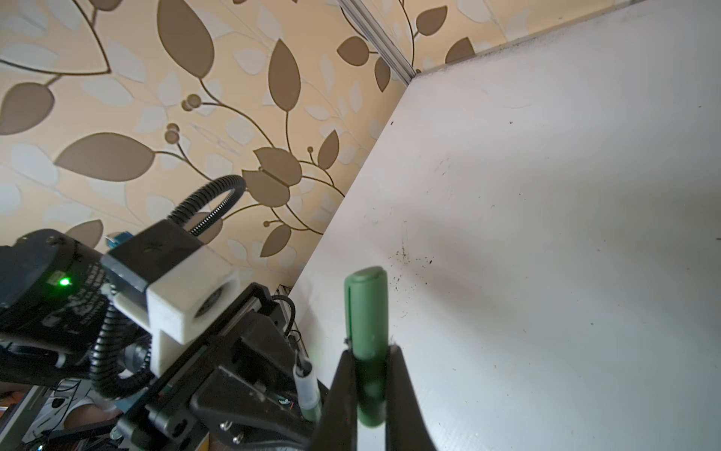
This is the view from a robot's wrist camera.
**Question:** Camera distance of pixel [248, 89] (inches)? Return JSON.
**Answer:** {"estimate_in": 24.3}

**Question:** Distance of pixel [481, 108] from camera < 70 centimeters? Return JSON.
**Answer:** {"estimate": true}

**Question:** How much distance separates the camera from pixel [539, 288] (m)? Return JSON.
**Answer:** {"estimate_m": 0.275}

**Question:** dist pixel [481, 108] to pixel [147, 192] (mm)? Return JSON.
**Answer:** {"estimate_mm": 735}

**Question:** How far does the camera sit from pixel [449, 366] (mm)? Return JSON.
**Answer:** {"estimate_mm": 307}

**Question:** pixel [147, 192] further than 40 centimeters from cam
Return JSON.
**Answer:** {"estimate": true}

